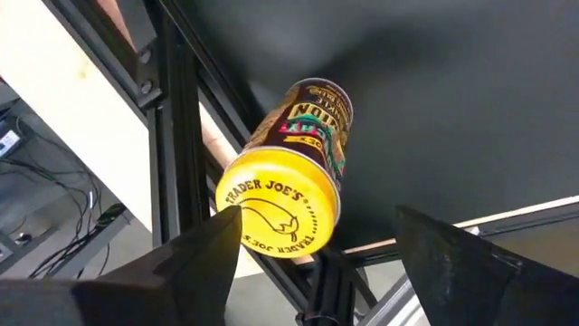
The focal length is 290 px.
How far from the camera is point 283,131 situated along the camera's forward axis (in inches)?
4.84

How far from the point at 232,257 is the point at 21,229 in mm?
2451

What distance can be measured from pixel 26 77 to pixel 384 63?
28.9 centimetres

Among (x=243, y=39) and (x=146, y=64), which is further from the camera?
(x=243, y=39)

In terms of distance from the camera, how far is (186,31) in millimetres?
181

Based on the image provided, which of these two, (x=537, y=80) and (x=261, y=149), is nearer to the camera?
(x=261, y=149)

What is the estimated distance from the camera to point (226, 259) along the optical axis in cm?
8.8

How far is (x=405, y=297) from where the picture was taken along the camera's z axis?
205mm

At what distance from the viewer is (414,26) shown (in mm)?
161

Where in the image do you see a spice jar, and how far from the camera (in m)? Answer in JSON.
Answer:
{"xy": [290, 172], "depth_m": 0.104}

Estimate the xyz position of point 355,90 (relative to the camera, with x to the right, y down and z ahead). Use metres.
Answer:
(0.040, -0.049, 0.188)

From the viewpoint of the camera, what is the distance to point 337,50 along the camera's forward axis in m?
0.177

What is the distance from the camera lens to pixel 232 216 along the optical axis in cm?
9.3

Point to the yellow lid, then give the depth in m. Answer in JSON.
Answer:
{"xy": [276, 213], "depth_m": 0.110}

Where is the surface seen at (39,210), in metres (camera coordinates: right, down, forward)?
(-1.435, 0.253, 1.645)

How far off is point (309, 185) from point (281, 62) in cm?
11.3

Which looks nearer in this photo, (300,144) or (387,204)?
(300,144)

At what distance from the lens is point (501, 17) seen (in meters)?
0.149

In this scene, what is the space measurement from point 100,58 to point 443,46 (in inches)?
8.49
